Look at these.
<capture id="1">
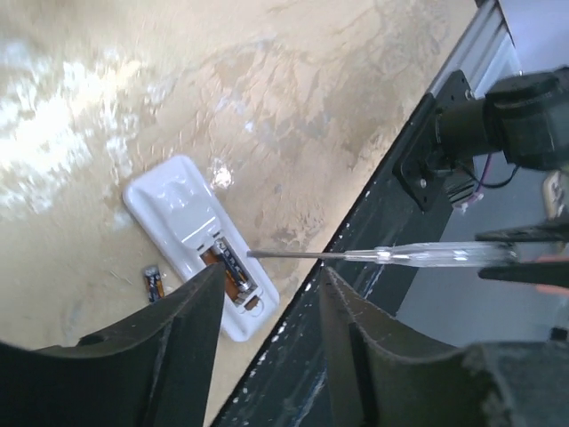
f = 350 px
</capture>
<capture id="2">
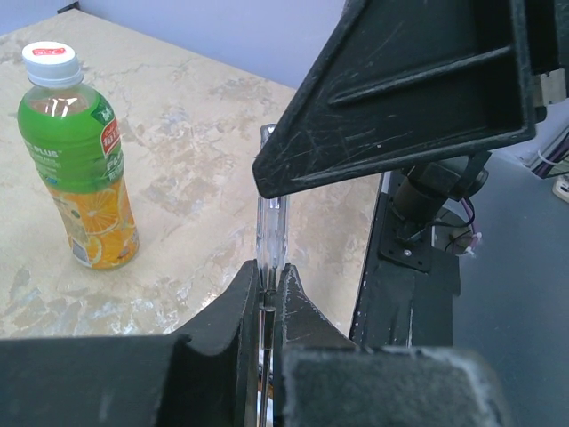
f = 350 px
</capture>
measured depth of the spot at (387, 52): 0.101 m
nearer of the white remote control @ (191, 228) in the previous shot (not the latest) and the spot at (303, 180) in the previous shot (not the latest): the white remote control @ (191, 228) in the previous shot (not the latest)
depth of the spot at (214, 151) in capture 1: 0.249 m
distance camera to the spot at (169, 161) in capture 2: 0.486 m
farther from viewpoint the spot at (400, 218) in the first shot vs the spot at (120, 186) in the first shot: the spot at (400, 218) in the first shot
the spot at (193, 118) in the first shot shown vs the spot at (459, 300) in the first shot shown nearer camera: the spot at (193, 118) in the first shot shown
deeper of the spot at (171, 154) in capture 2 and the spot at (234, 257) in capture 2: the spot at (171, 154) in capture 2
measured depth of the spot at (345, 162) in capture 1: 0.330 m
